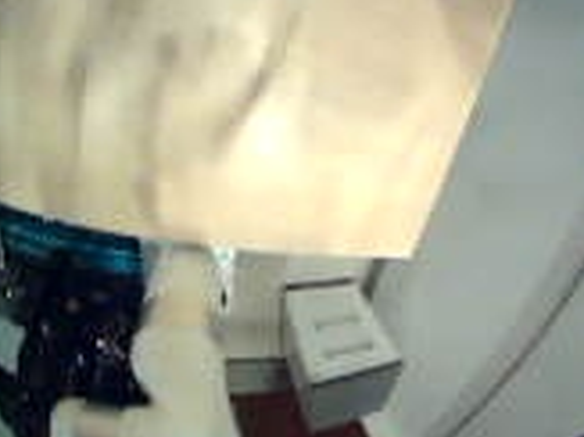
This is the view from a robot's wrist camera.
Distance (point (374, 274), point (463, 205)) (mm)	678
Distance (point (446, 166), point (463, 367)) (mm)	821
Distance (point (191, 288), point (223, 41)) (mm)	257
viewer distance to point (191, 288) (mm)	309
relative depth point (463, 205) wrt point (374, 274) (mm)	-564
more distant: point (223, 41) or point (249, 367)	point (249, 367)
